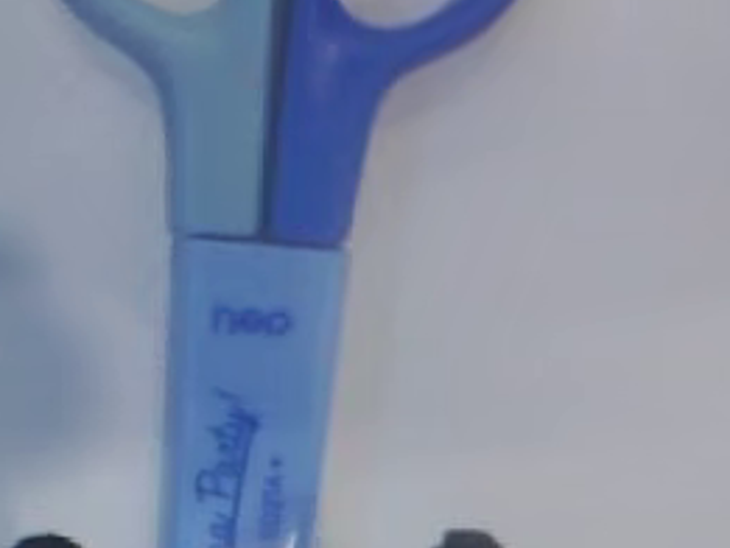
[request] Estimate the distance between the camera and the blue scissors at column 272, row 171. Give it in centimetres. Return JSON.
[reply] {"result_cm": 14.9}
[request] Tell me the distance between the camera and the spot at pixel column 532, row 71. Give it in centimetres. Return JSON.
[reply] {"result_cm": 15.6}
[request] So is the spot at pixel column 57, row 423 further from the camera than 7 cm, would you say? Return JSON.
[reply] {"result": true}
[request] The spot at pixel column 172, row 306 closer than 22 cm to the lens? Return JSON.
[reply] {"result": true}
[request] What's the camera depth reading for the spot at pixel column 15, row 443 in centimetres? Return JSON.
[reply] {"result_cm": 15.8}
